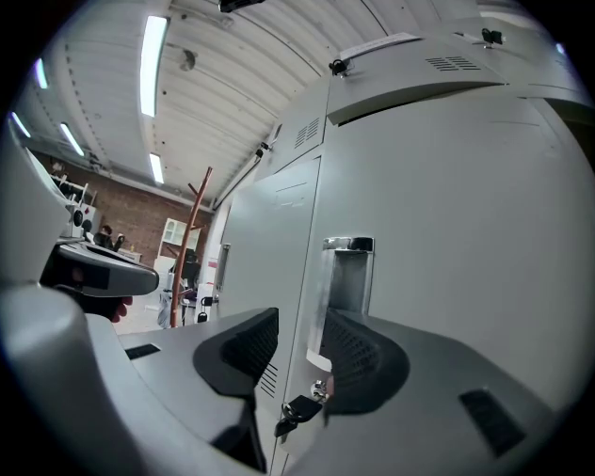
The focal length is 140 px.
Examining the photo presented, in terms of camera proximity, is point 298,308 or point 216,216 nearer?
point 298,308

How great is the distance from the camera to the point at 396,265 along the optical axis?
0.297 ft

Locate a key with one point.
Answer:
(300,406)

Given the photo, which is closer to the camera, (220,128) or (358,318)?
(358,318)

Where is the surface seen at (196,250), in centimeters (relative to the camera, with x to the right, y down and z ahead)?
(-305.5, 37.7, 380.6)

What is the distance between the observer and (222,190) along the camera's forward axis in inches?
142.02

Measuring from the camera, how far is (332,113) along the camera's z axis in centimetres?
15.8

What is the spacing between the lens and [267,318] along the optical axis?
86mm

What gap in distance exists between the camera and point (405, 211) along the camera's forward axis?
9.5 cm

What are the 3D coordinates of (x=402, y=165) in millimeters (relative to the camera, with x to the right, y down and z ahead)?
(94, -67, 103)

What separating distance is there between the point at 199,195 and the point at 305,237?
898mm

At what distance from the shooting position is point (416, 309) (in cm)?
7.2

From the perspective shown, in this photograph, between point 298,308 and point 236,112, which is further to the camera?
point 236,112

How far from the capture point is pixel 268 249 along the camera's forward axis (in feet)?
0.71

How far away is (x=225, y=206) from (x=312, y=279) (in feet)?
14.03

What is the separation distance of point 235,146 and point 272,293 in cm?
266.1

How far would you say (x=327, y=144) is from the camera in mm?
196

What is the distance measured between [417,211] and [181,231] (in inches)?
196.32
